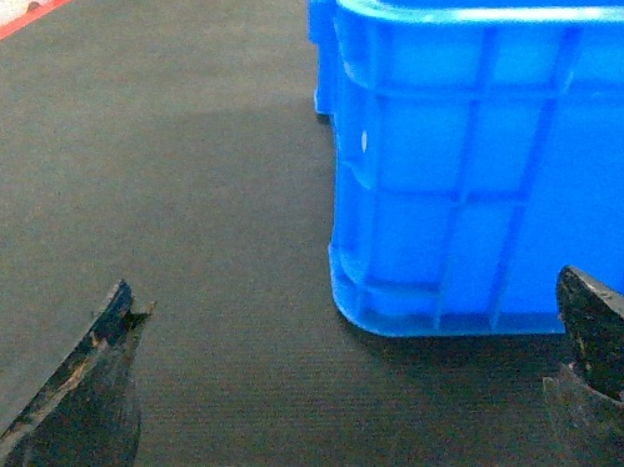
- Given the gripper's current pointing direction, how far ahead of the fingertips is the crate at (504, 98)? Tell me briefly.
- 4.0 inches ahead.
- Are the gripper and the crate at (504, 98) aligned to within 1.2 inches? Yes or no?
- No
